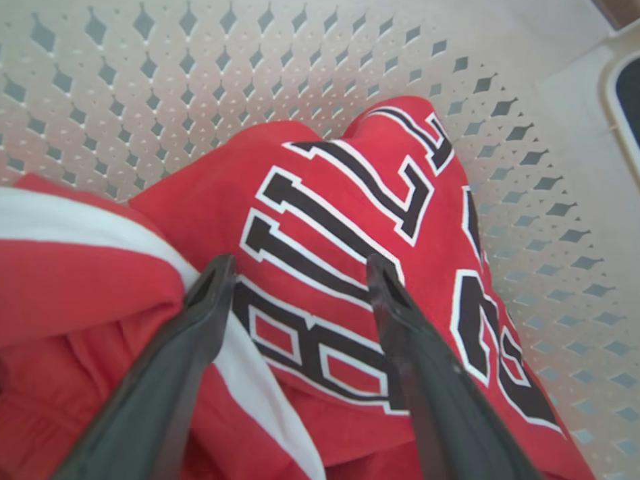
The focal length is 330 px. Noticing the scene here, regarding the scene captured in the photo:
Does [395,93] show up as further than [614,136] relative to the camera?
Yes

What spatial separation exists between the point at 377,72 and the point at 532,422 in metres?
0.153

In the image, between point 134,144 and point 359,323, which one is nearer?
point 359,323

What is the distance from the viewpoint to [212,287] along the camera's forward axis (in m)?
0.084

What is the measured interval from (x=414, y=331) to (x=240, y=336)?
48 mm

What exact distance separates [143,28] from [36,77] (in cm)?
3.1

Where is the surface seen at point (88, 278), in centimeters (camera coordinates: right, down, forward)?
(-4.9, 0.8, 6.5)

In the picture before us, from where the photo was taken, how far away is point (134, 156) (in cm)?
12.8

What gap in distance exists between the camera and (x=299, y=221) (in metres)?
0.098

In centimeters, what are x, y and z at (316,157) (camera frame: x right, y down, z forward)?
(-0.1, -2.5, 10.2)

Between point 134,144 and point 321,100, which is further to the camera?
point 321,100

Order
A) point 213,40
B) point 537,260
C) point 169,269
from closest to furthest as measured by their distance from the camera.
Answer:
point 169,269 < point 213,40 < point 537,260

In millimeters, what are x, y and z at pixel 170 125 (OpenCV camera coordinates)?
(-58, -45, 125)

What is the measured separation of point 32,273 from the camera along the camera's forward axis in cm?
6.2

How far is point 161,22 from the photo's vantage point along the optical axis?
0.088 meters

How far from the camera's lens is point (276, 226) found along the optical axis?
96mm

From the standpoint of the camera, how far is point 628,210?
0.411 feet

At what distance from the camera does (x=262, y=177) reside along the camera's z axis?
0.097 m

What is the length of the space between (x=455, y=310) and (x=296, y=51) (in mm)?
109

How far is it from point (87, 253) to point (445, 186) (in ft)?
0.402

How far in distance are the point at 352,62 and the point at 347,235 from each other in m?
0.078

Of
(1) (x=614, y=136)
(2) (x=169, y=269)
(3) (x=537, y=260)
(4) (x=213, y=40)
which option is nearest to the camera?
(2) (x=169, y=269)

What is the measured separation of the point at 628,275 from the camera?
0.425ft
